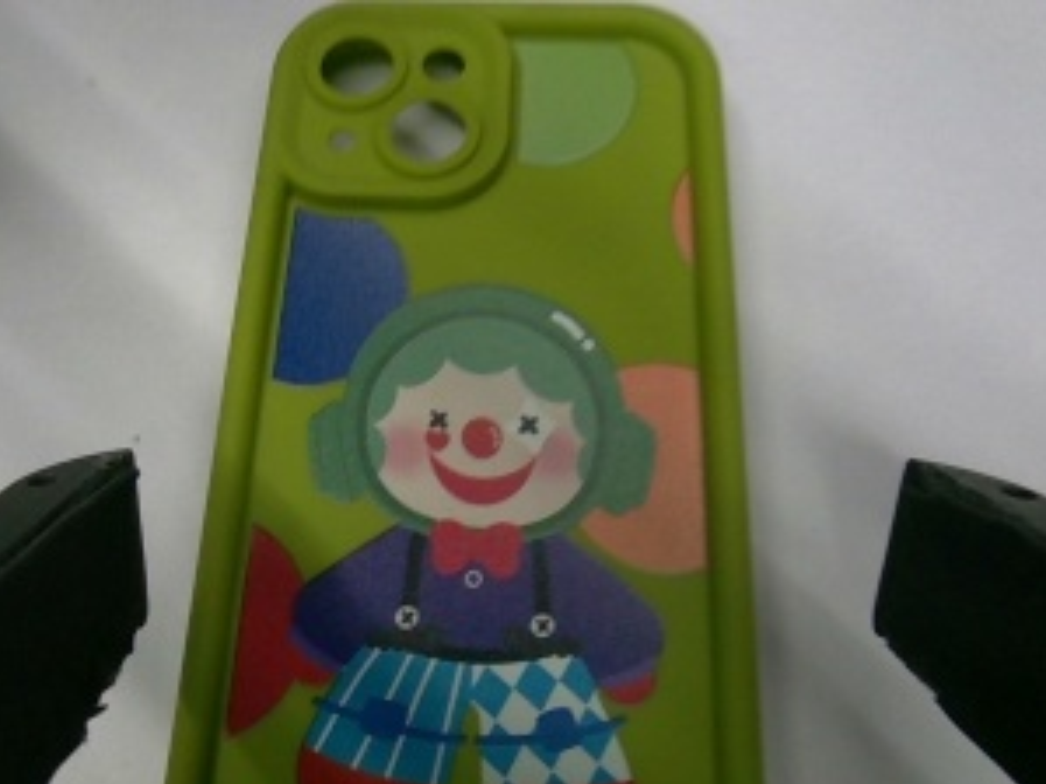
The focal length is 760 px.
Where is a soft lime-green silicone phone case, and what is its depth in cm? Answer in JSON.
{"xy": [467, 673], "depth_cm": 10.0}
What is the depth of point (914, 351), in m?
0.121
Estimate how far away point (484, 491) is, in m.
0.107
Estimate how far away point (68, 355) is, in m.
0.129
